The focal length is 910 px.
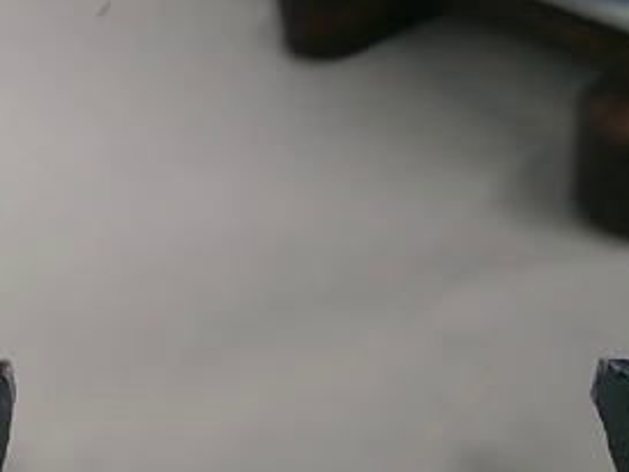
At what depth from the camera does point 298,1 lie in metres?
0.213

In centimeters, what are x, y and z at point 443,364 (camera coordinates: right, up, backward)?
(1.9, -1.9, -13.5)

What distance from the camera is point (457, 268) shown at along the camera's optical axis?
0.153 m

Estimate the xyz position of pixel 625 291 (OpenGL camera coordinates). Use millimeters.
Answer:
(47, -9, -144)

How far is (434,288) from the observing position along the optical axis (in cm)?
14.9

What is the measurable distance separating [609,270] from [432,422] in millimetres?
42

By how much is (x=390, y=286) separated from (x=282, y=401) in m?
0.030

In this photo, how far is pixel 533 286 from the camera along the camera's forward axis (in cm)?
14.7

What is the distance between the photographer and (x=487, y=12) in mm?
211

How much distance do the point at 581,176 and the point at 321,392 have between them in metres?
0.059

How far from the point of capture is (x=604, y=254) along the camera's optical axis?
0.497 feet

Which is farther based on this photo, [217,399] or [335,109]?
[335,109]

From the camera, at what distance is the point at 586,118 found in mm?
152

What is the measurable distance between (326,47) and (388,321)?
9.3 cm

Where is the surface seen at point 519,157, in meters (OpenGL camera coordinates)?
(0.038, 0.014, -0.176)

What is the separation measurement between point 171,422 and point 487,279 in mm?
56

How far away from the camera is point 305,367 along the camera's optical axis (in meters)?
0.137

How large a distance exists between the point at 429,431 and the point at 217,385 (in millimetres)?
32

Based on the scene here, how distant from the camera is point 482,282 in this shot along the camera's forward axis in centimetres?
14.9
